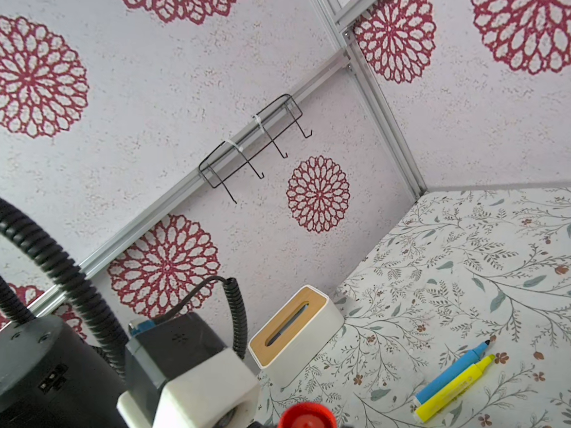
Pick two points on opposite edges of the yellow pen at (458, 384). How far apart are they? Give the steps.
True size ≈ 12.0 cm
Edge pixels: (417, 418), (494, 356)
Size in pixels = sqrt((494 - 417)^2 + (418 - 356)^2) = 99 px
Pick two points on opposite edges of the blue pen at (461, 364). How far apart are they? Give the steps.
True size ≈ 12.0 cm
Edge pixels: (414, 401), (489, 343)
Size in pixels = sqrt((489 - 414)^2 + (401 - 343)^2) = 95 px
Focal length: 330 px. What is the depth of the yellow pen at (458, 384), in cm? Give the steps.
Depth = focal length * true size / size in pixels = 330 * 12.0 / 99 = 40.0 cm
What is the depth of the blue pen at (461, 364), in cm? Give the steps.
Depth = focal length * true size / size in pixels = 330 * 12.0 / 95 = 41.7 cm
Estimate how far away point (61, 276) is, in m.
0.123
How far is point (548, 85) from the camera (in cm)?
51.4
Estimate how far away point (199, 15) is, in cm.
62.2
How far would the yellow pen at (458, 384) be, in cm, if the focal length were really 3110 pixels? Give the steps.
Depth = focal length * true size / size in pixels = 3110 * 12.0 / 99 = 377.0 cm
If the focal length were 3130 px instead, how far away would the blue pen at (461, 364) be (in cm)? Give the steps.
Depth = focal length * true size / size in pixels = 3130 * 12.0 / 95 = 395.4 cm
